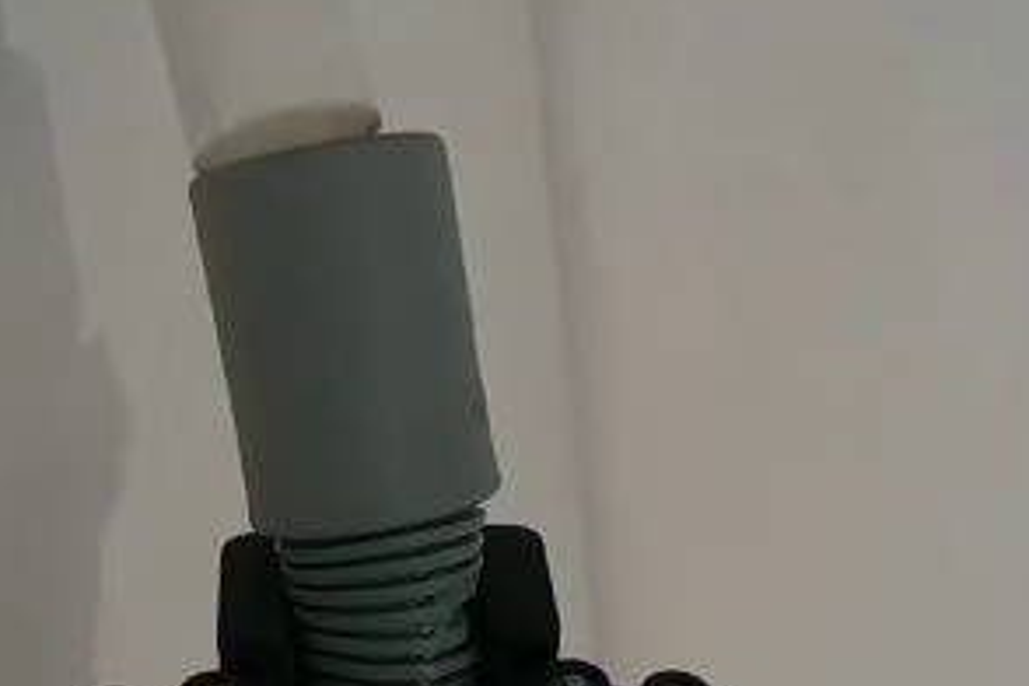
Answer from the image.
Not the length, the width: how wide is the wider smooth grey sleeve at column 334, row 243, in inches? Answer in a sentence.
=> The wider smooth grey sleeve at column 334, row 243 is approximately 1.1 inches in width.
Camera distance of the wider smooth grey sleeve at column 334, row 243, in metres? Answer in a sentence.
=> From the lens, the wider smooth grey sleeve at column 334, row 243 is about 0.151 metres away.
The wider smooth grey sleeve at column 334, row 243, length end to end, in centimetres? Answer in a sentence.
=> The longest measurement of the wider smooth grey sleeve at column 334, row 243 is around 4.2 centimetres.
